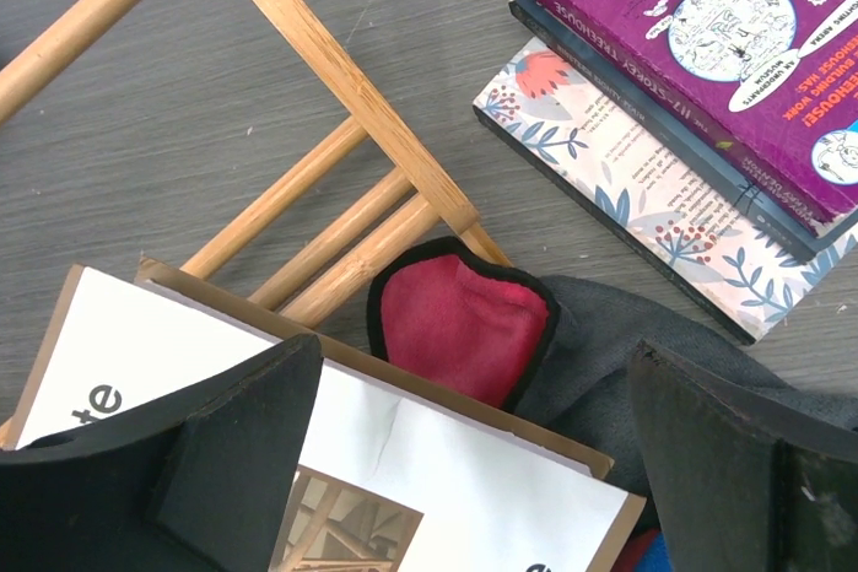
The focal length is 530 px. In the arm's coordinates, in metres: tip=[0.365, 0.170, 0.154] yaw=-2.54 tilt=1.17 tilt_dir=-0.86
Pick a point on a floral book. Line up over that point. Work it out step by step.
Floral book: pixel (565, 127)
Where the gripper would land: (531, 384)
Error right in the image ~ 0.022 m
Error up in the image ~ 0.136 m
Image right, in the arm's axes = (cos(yaw), sin(yaw)) = (cos(-2.54), sin(-2.54)) = (-0.824, -0.566)
Image up, in the arm's axes = (-sin(yaw), cos(yaw)) = (0.566, -0.824)
Move = error right * image right + error up * image up = 0.022 * (-0.824, -0.566) + 0.136 * (0.566, -0.824) = (0.059, -0.125) m
Goal = tip + move = (0.365, 0.170) + (0.059, -0.125) = (0.424, 0.045) m
Distance to move = sqrt(0.059**2 + (-0.125)**2) = 0.138 m
Already lined up (within 0.02 m)? 0.138 >= 0.02, so no
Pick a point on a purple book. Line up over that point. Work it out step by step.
Purple book: pixel (821, 77)
Where the gripper would land: (531, 384)
Error right in the image ~ 0.129 m
Error up in the image ~ 0.116 m
Image right, in the arm's axes = (cos(yaw), sin(yaw)) = (cos(-2.54), sin(-2.54)) = (-0.824, -0.566)
Image up, in the arm's axes = (-sin(yaw), cos(yaw)) = (0.566, -0.824)
Move = error right * image right + error up * image up = 0.129 * (-0.824, -0.566) + 0.116 * (0.566, -0.824) = (-0.041, -0.169) m
Goal = tip + move = (0.365, 0.170) + (-0.041, -0.169) = (0.324, 0.001) m
Distance to move = sqrt((-0.041)**2 + (-0.169)**2) = 0.174 m
Already lined up (within 0.02 m)? 0.174 >= 0.02, so no
